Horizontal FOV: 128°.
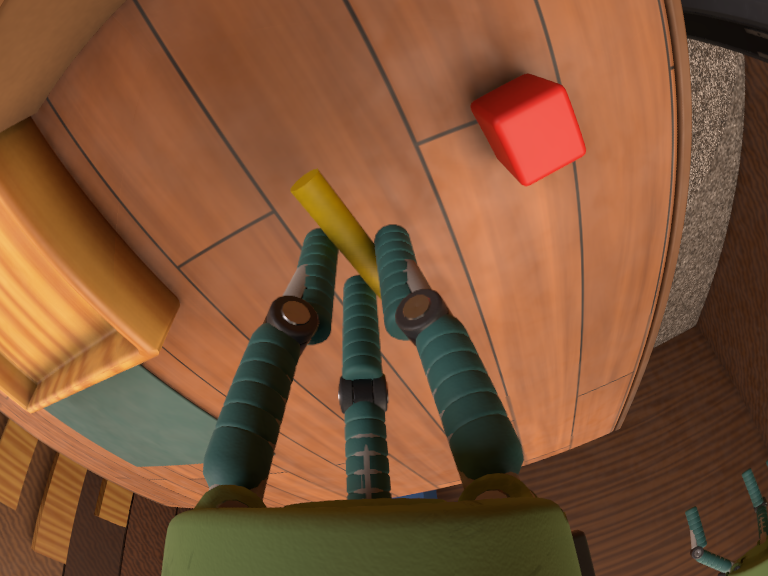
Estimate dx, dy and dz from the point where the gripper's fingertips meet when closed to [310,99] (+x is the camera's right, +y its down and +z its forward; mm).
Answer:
(-27, -89, 23)

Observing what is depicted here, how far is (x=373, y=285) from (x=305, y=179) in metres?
0.049

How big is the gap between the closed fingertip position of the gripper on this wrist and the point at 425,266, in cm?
10.7

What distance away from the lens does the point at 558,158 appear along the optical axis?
139mm

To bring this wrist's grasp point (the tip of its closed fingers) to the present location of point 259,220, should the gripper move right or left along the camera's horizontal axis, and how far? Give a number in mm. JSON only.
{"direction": "left", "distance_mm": 66}

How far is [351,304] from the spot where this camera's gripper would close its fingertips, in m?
0.012

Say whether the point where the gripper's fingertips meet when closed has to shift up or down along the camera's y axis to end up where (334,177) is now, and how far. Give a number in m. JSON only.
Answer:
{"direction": "up", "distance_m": 0.056}

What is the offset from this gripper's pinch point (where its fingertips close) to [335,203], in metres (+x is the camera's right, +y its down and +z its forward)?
(-0.006, -0.023, -0.017)

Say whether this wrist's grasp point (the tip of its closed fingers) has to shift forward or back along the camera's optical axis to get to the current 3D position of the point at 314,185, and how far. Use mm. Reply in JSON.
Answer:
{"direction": "back", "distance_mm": 24}

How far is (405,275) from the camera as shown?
0.105 metres

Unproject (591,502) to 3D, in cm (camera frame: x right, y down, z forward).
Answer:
(114.1, 118.0, 139.3)

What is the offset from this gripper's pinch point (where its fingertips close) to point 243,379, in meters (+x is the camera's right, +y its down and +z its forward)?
(-0.021, 0.026, -0.059)

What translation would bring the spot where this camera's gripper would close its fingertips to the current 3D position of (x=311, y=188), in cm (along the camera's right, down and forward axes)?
(-1.3, -2.7, -2.4)

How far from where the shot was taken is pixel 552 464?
1658 millimetres

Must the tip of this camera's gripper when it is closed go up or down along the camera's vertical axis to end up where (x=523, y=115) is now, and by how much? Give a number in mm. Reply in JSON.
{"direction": "up", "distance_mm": 68}

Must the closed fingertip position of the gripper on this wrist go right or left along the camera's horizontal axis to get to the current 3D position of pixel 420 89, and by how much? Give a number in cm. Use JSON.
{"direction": "right", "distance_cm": 2.8}

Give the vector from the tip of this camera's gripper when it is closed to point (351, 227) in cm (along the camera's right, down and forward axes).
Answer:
(-0.1, -1.6, -1.1)

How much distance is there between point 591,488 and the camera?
144.7 cm
